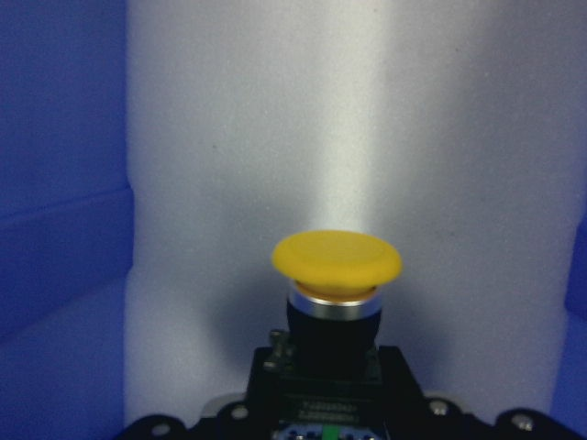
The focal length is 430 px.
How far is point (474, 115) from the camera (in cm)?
15.6
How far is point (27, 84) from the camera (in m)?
0.111
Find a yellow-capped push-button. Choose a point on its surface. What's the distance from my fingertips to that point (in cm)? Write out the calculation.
Where the fingertips would meet: pixel (326, 373), depth ≈ 16.0 cm
Yellow-capped push-button: pixel (337, 266), depth ≈ 12.8 cm
Forward = object depth - fingertip depth = 12.8 - 16.0 = -3.2 cm
Right of the fingertips ≈ 0.1 cm
Down from the fingertips ≈ -4.4 cm
Distance = sqrt(forward^2 + right^2 + down^2) = sqrt((-3.2)^2 + 0.1^2 + (-4.4)^2) = 5.4 cm
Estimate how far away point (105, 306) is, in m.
0.160
